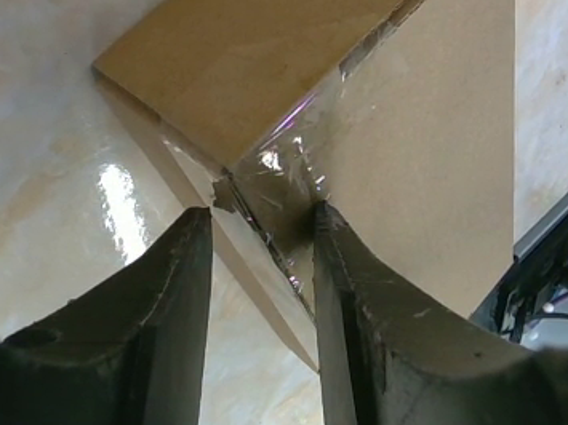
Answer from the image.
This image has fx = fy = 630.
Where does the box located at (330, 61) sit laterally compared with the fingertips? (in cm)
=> right: 1.4 centimeters
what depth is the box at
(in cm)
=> 12.3 centimeters
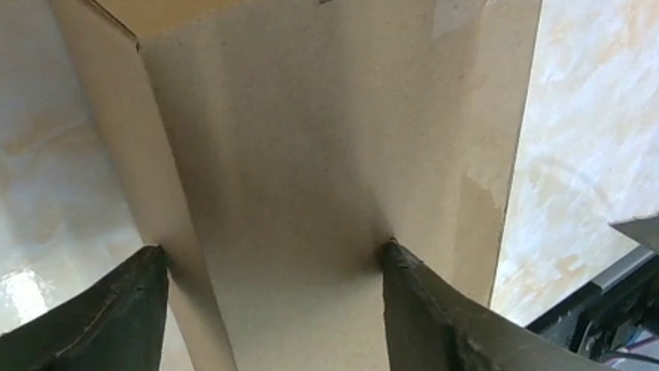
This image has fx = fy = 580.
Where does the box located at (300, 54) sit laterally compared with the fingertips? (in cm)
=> right: 0.4 centimeters
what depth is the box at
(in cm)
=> 9.7 centimeters
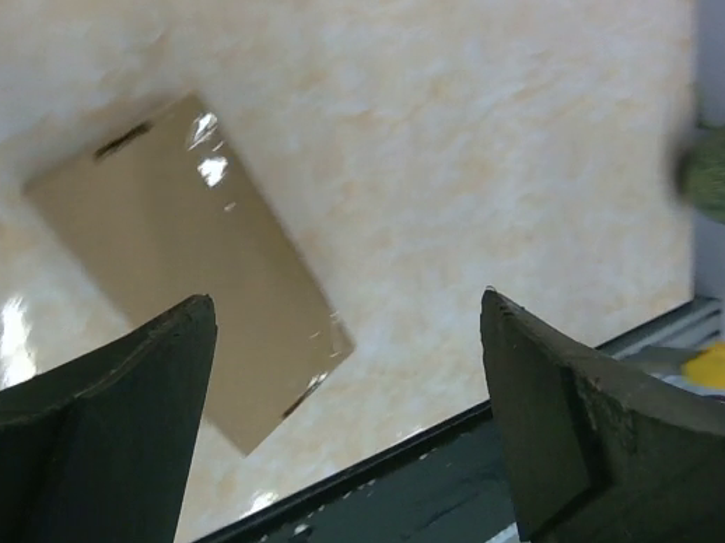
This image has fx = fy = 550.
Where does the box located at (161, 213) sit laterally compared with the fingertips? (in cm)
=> left: 9.0 centimeters
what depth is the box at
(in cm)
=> 26.8 centimeters
